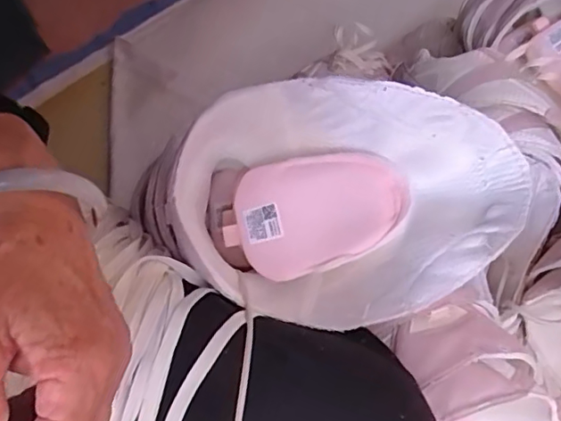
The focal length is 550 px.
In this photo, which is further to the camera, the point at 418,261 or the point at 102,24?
the point at 102,24

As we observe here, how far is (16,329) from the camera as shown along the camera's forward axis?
0.20 m

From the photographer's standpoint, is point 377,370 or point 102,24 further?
point 102,24

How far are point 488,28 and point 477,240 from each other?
0.35 m

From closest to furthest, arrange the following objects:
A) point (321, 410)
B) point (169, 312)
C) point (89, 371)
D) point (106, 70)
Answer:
point (89, 371) < point (321, 410) < point (169, 312) < point (106, 70)

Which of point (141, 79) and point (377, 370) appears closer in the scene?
point (377, 370)

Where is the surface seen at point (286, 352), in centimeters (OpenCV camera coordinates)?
(0.4, 8.0, 30.5)

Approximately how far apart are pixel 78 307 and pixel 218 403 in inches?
13.44

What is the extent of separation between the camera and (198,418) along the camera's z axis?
0.51m

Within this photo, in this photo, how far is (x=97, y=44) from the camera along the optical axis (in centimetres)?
85.1

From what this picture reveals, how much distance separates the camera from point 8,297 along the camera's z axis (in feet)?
0.64

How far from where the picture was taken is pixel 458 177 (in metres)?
0.37

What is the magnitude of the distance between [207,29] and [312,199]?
0.57 meters

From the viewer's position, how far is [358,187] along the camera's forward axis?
14.79 inches

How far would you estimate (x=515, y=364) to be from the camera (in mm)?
405

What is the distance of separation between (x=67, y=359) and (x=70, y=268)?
0.114 ft

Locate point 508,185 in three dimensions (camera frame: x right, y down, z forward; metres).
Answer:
(0.147, -0.016, 0.351)

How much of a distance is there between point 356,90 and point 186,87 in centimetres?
52.0

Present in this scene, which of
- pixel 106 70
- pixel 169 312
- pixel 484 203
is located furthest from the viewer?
pixel 106 70

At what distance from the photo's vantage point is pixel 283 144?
0.41m

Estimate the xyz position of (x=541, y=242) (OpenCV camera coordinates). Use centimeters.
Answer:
(23.4, 2.8, 48.8)

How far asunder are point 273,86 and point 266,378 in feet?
0.64

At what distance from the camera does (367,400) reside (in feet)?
0.96
